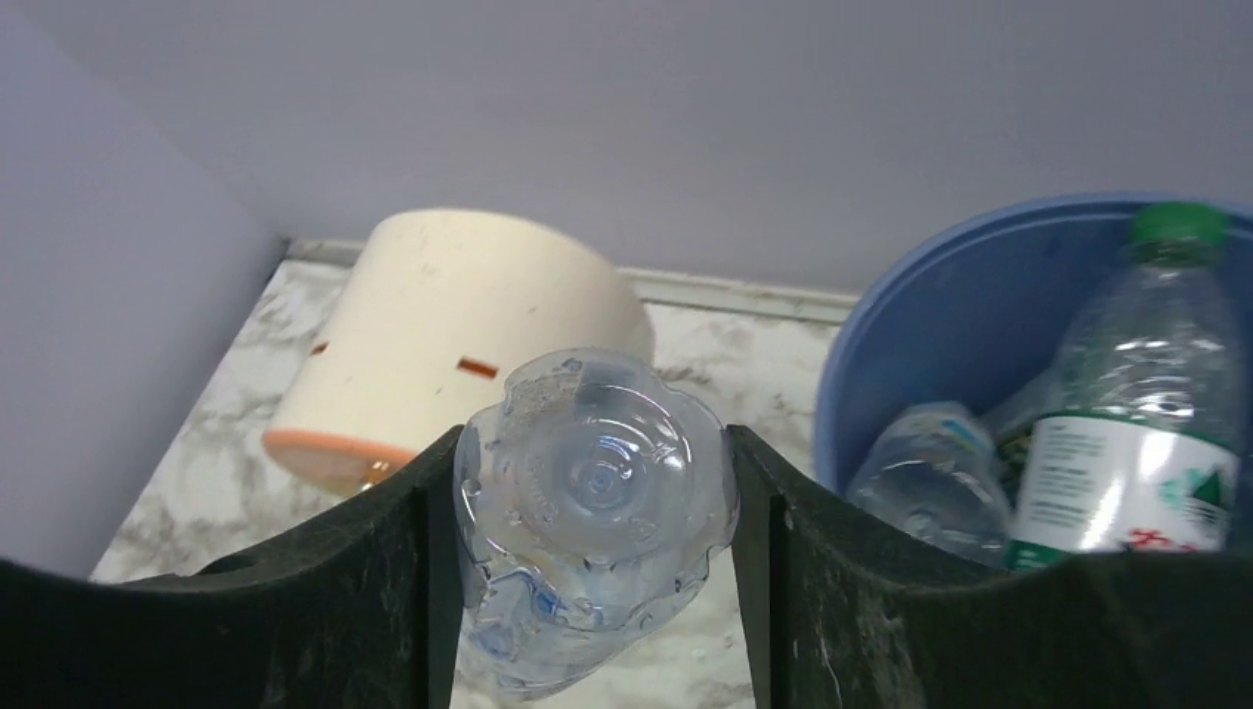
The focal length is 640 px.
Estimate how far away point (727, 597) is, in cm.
50.0
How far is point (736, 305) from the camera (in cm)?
62.3
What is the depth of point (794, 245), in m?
0.564
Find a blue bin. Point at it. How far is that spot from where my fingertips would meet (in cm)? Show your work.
Where the fingertips would meet: pixel (601, 438), depth: about 14.9 cm
Blue bin: pixel (955, 328), depth: about 32.3 cm
Ahead = object depth - fingertip depth = 32.3 - 14.9 = 17.4 cm
Right of the fingertips: about 17.1 cm
Down from the fingertips: about -3.4 cm
Total distance = sqrt(ahead^2 + right^2 + down^2) = sqrt(17.4^2 + 17.1^2 + (-3.4)^2) = 24.6 cm
